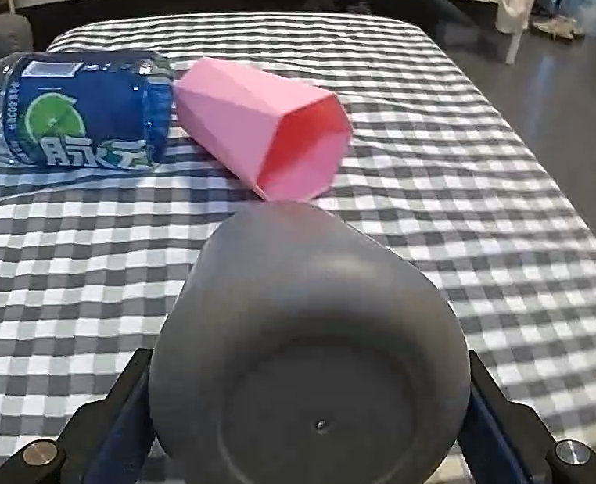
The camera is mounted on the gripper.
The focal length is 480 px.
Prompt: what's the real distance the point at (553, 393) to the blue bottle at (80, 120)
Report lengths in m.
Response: 0.270 m

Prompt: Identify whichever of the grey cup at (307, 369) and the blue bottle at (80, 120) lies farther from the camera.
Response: The blue bottle

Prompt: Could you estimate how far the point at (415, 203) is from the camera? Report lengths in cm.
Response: 27.2 cm

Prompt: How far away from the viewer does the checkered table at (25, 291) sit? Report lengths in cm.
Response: 20.7 cm

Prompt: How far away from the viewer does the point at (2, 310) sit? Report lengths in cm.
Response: 19.7 cm

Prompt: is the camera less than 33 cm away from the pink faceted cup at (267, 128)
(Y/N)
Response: Y

